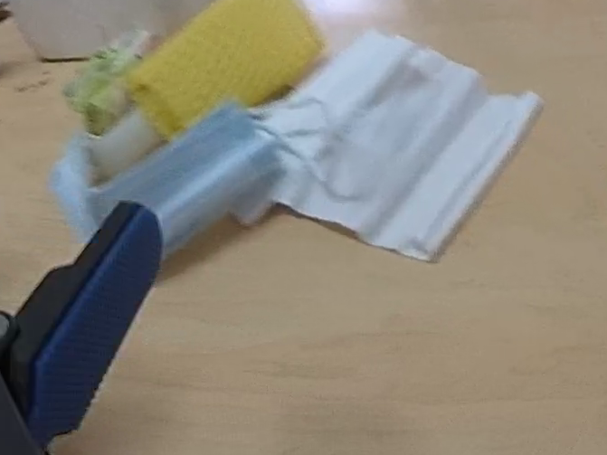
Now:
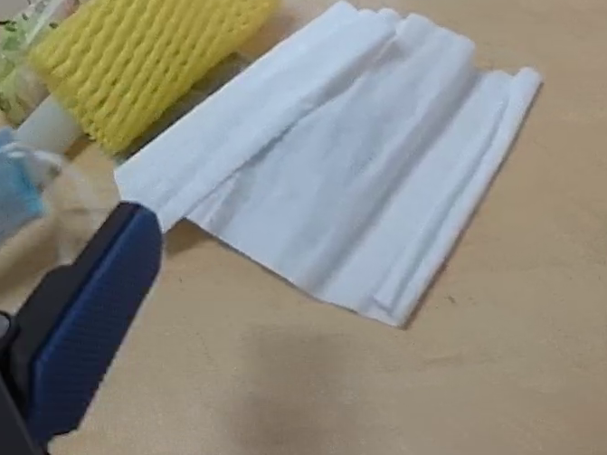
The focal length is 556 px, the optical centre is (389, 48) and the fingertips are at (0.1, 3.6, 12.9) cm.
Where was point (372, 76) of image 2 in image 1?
[402, 93]
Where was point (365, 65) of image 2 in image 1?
[396, 84]
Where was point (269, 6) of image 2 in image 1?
[318, 49]
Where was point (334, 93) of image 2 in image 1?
[377, 101]
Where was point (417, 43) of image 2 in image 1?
[434, 71]
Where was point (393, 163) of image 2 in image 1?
[423, 152]
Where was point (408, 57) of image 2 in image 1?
[428, 80]
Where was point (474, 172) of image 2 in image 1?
[486, 161]
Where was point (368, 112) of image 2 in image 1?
[402, 116]
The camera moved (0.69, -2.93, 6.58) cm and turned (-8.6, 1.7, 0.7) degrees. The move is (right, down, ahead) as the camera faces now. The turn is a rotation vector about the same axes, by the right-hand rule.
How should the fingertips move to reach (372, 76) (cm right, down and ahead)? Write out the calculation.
Same point in image 1: (402, 93)
Lens distortion: small
Corrected for the turn = (402, 93) rotated by (8.6, -1.7, -0.7) degrees = (386, 9)
Disparity in y = 9 - 76 = -67 px
Pixels from centre = 9 - 48 = -39 px
Depth = (focal length * move down - pixels from centre * move ahead) / disparity = (556 * (-2.93) - (-39) * 6.58) / (-67) = (-1629.08 - (-256.62)) / (-67) = -1372.46 / (-67) = 20.5 cm
Right of the camera = (x - centre x) * depth / focal length = (372 - 389) * 20.5 / 556 = -0.6 cm
Down from the camera = (y - centre y) * depth / focal length = (76 - 48) * 20.5 / 556 = 1.0 cm
From the fingertips = (right, down, depth) - fingertips = (-0.6, 1.0, 20.5) - (0.1, 3.6, 12.9) = (-0.7, -2.6, 7.6) cm
Is that point where the fingertips would close? no
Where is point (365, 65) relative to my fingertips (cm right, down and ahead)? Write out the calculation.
Same point in image 1: (396, 84)
Lens distortion: small
Corrected for the turn = (396, 84) rotated by (8.6, -1.7, -0.7) degrees = (379, 0)
Disparity in y = 0 - 65 = -65 px
Pixels from centre = 0 - 48 = -48 px
Depth = (focal length * move down - pixels from centre * move ahead) / disparity = (556 * (-2.93) - (-48) * 6.58) / (-65) = (-1629.08 - (-315.84)) / (-65) = -1313.24 / (-65) = 20.2 cm
Right of the camera = (x - centre x) * depth / focal length = (365 - 389) * 20.2 / 556 = -0.9 cm
Down from the camera = (y - centre y) * depth / focal length = (65 - 48) * 20.2 / 556 = 0.6 cm
From the fingertips = (right, down, depth) - fingertips = (-0.9, 0.6, 20.2) - (0.1, 3.6, 12.9) = (-1.0, -3.0, 7.3) cm
Is that point where the fingertips would close? no
